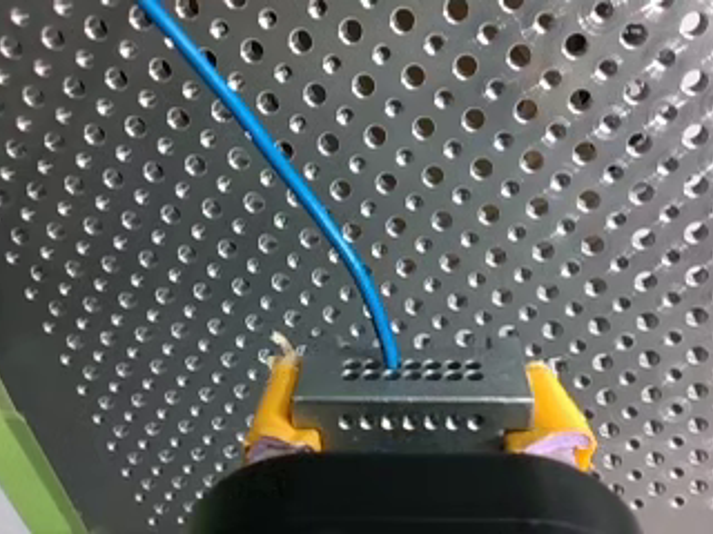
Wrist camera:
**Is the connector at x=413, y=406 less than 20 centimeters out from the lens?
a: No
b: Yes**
b

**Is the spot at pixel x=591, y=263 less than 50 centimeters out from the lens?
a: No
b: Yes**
b

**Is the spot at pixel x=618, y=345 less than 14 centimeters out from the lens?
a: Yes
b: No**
b

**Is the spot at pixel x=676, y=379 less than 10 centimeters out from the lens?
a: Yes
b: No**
b

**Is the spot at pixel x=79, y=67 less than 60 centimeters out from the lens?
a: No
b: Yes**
b

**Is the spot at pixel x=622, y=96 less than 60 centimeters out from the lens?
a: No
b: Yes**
b

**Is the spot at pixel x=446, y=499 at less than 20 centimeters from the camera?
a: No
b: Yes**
b

